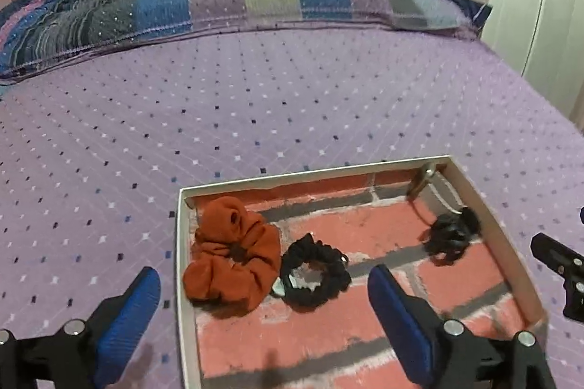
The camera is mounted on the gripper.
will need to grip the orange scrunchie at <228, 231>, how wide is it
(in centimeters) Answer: 7.7 cm.
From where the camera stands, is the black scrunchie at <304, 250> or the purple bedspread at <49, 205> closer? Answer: The black scrunchie.
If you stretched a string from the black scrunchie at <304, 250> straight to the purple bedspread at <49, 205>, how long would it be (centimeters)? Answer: 33.1 cm.
